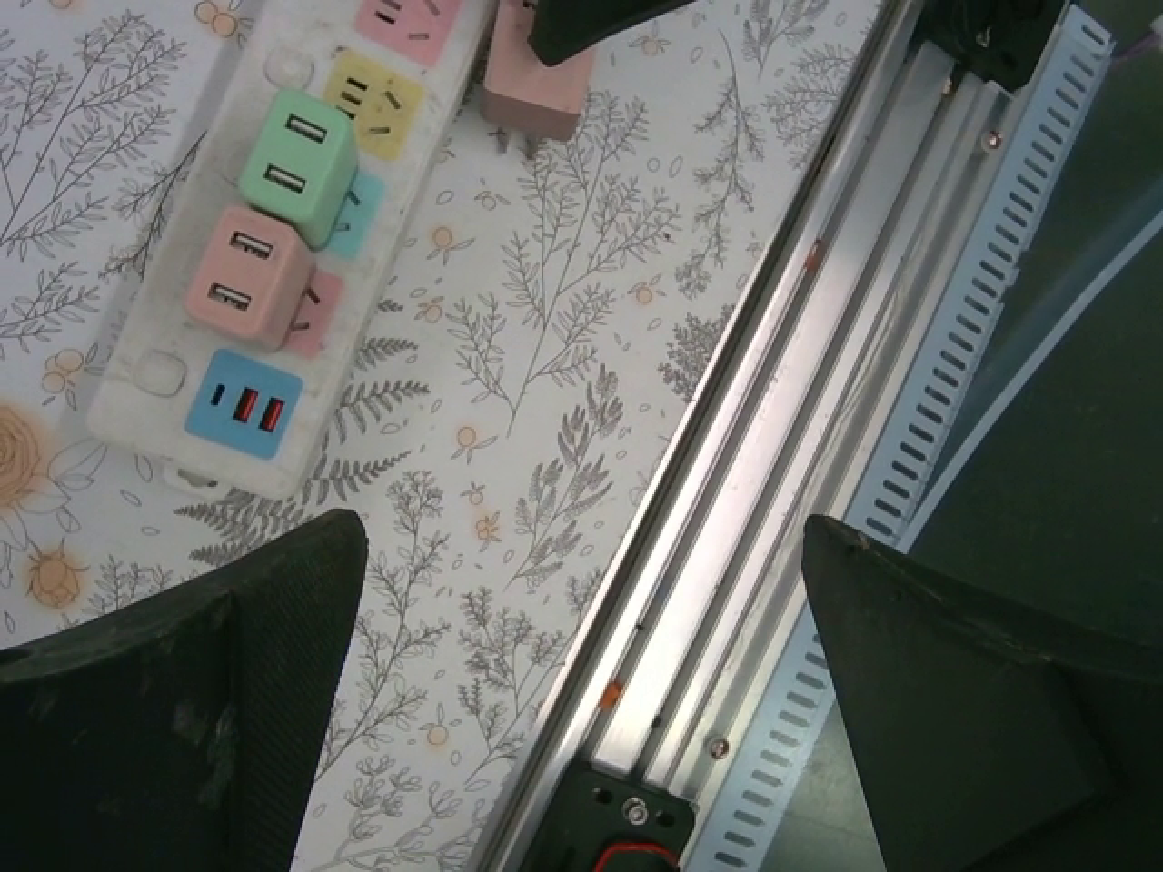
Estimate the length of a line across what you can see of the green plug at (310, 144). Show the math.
Physical size ≈ 4.1 cm
Edges: (280, 219), (328, 103)
Apparent size = sqrt((328 - 280)^2 + (219 - 103)^2) = 126 px
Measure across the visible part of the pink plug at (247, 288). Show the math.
Physical size ≈ 4.0 cm
Edges: (228, 334), (276, 220)
Apparent size = sqrt((276 - 228)^2 + (334 - 220)^2) = 124 px
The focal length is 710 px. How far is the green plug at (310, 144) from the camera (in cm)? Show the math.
Distance from the camera = focal length * physical size / apparent size = 710 * 4.1 / 126 = 23.1 cm
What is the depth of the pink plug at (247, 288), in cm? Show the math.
Distance from the camera = focal length * physical size / apparent size = 710 * 4.0 / 124 = 22.9 cm
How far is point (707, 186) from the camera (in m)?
0.345
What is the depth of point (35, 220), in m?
0.276
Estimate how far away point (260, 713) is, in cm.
10.2
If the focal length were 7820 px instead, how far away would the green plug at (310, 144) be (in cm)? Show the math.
Distance from the camera = focal length * physical size / apparent size = 7820 * 4.1 / 126 = 254.5 cm
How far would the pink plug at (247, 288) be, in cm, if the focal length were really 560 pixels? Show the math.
Distance from the camera = focal length * physical size / apparent size = 560 * 4.0 / 124 = 18.1 cm
